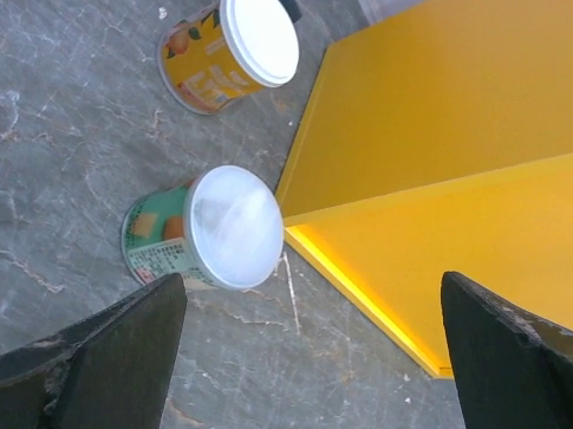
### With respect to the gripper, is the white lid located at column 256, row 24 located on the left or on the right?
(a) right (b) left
b

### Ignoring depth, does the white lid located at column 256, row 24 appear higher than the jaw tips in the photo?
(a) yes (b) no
a

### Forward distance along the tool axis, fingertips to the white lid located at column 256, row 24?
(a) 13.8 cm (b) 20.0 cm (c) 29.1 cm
b

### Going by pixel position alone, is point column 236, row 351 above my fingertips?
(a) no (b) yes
a

